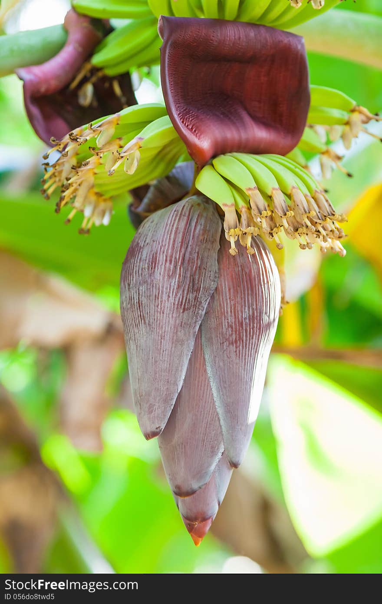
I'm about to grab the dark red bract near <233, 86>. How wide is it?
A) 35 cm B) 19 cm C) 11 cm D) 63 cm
C) 11 cm

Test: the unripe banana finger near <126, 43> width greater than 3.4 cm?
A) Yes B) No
B) No

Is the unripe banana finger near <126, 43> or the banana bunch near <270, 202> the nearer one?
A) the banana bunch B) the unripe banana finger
A) the banana bunch

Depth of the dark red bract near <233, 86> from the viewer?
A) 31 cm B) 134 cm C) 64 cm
C) 64 cm

